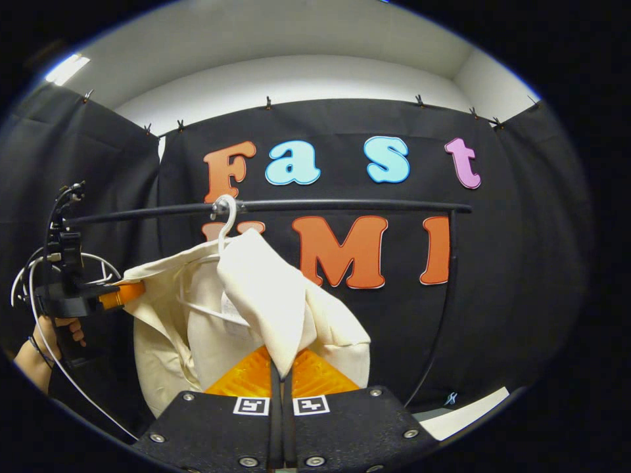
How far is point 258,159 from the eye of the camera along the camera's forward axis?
957mm

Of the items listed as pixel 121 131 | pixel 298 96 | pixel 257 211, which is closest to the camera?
pixel 257 211

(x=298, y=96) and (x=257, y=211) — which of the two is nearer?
(x=257, y=211)

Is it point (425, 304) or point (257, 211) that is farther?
point (425, 304)

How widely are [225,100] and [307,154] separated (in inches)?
32.34

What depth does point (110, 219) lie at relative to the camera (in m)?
0.259

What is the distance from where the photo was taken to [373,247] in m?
0.849

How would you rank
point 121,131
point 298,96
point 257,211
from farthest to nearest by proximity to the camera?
1. point 298,96
2. point 121,131
3. point 257,211

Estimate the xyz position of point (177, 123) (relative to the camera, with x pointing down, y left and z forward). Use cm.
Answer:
(-94.3, 93.2, 104.9)

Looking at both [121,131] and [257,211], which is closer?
[257,211]

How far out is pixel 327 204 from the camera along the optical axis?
32.3 centimetres

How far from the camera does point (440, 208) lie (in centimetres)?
35.3

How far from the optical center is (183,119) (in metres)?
1.055

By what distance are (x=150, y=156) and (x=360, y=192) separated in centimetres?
122.6

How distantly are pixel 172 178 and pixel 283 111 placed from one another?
0.764m

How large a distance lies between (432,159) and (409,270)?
1.952ft

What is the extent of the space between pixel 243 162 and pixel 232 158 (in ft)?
0.278

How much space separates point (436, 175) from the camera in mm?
827

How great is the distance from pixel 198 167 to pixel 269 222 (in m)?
0.559

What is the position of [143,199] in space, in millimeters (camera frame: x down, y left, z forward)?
(-237, 893, 819)

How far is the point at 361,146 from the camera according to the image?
89.9 centimetres

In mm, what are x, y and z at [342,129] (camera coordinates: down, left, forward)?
(-605, -161, 924)

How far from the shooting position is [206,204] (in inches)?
11.70
